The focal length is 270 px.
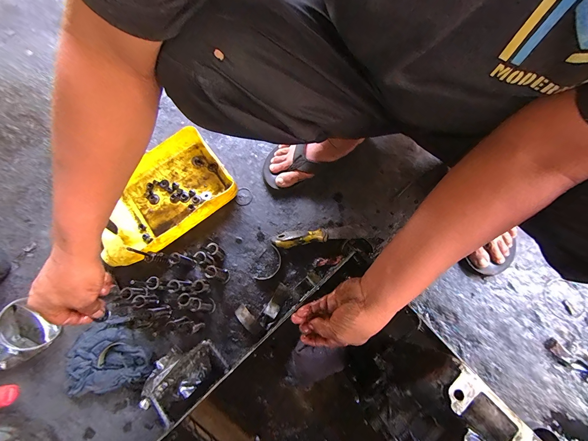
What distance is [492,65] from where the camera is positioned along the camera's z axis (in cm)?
21.3

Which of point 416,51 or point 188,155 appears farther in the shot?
point 188,155

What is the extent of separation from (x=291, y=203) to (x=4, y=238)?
0.610m

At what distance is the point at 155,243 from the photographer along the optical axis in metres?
0.505

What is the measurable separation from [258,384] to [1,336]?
44.6 cm

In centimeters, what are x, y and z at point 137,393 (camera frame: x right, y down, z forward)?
(-29.1, 32.1, 49.9)

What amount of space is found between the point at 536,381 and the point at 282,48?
67.2 centimetres

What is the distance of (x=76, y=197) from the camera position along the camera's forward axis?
27.6 cm

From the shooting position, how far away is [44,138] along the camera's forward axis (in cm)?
62.9

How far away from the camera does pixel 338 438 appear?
45.1cm

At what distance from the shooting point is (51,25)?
0.742 meters

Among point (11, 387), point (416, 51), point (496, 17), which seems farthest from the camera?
point (11, 387)

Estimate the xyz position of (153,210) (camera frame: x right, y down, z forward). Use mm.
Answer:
(-302, -21, 577)

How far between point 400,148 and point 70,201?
59.3cm

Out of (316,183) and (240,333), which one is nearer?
(240,333)

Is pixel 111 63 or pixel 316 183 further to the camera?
pixel 316 183

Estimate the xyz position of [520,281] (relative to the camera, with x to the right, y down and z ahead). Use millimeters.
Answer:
(443, 119, 524)

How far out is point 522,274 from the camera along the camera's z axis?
52.7 centimetres

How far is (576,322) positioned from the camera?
50.3cm

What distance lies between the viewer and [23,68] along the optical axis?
67.6cm

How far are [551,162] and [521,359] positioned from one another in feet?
1.438

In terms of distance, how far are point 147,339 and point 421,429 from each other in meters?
0.479

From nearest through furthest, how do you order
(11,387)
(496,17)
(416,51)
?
(496,17) → (416,51) → (11,387)
